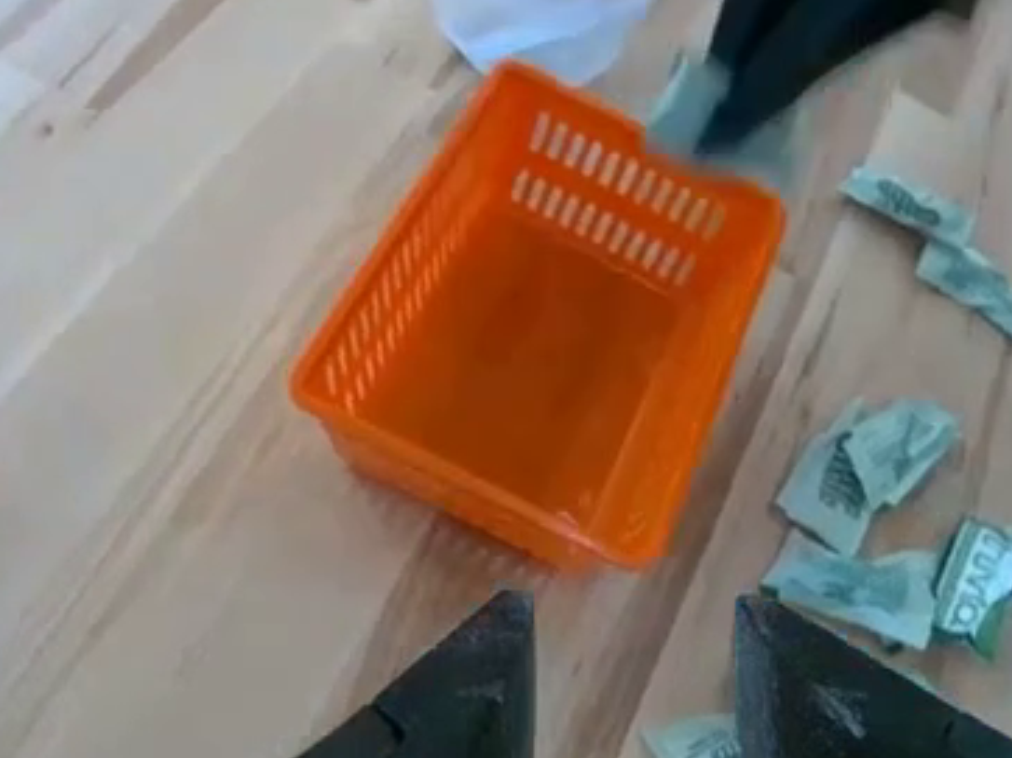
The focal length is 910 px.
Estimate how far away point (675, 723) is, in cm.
29.0
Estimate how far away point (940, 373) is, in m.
0.38
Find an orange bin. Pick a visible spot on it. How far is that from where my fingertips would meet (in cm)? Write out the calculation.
Where the fingertips would meet: at (647, 647), depth ~ 11.0 cm
Orange bin: at (510, 379), depth ~ 32.1 cm
Forward = object depth - fingertip depth = 32.1 - 11.0 = 21.1 cm
Right of the fingertips ~ -2.9 cm
Down from the fingertips ~ -5.8 cm
Straight-line distance = sqrt(forward**2 + right**2 + down**2) = sqrt(21.1**2 + (-2.9)**2 + (-5.8)**2) = 22.1 cm
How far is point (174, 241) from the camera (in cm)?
31.0
